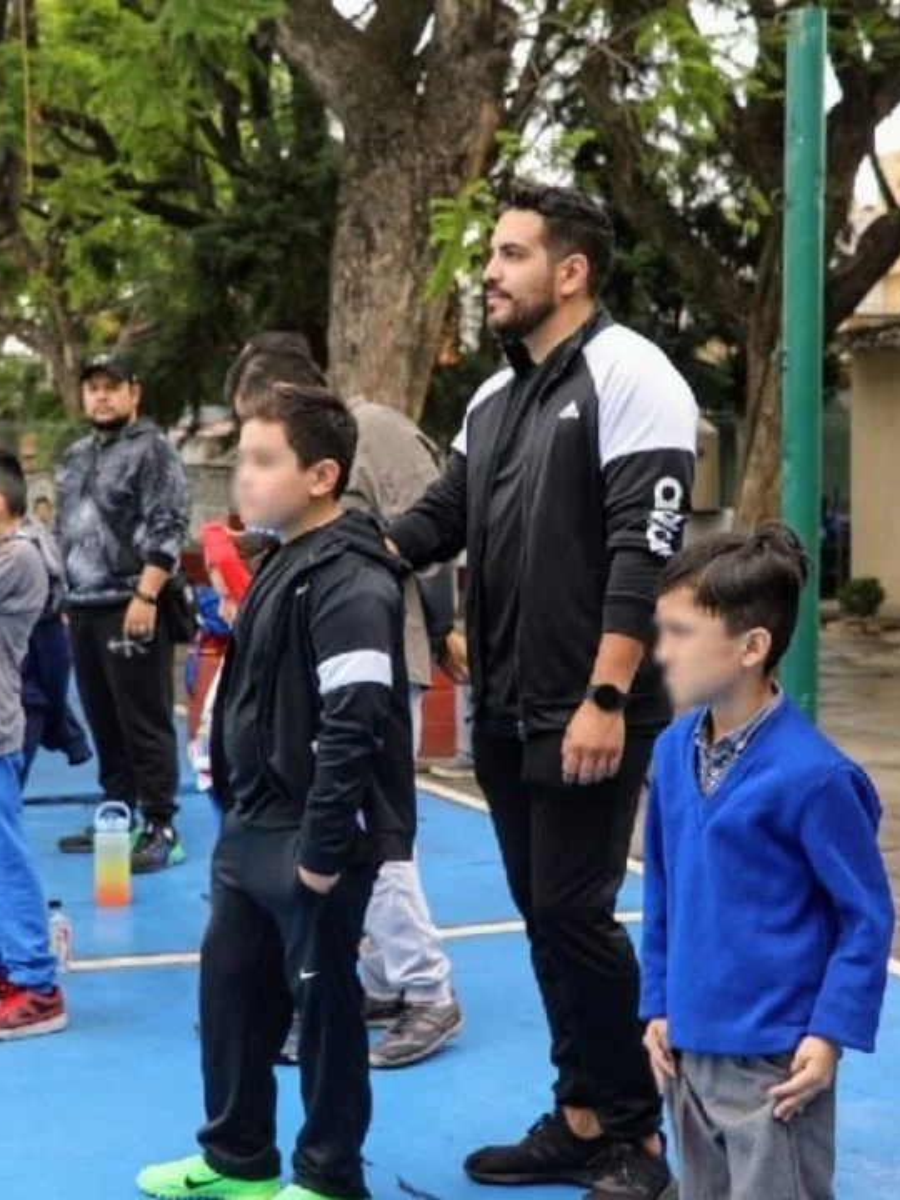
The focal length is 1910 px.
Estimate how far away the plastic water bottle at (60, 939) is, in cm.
577.7
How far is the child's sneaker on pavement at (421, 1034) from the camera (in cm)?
496.9
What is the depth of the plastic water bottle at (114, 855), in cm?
665.2
